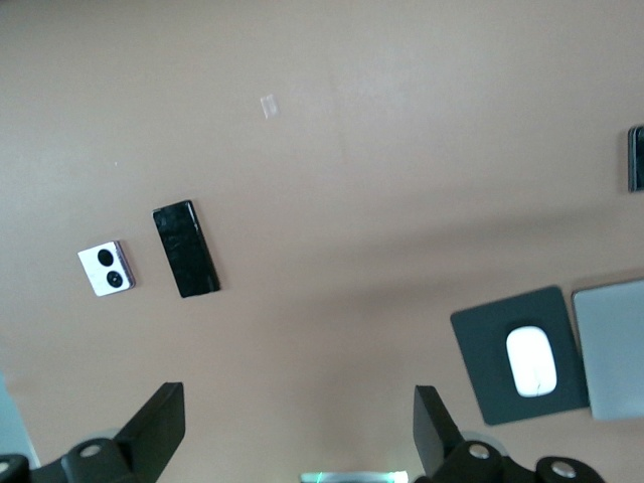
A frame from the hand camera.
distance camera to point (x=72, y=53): 60 centimeters.
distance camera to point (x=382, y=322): 62 centimeters.
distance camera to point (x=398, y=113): 54 centimeters.
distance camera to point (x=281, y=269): 63 centimeters.
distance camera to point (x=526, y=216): 54 centimeters.
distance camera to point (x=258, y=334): 66 centimeters.
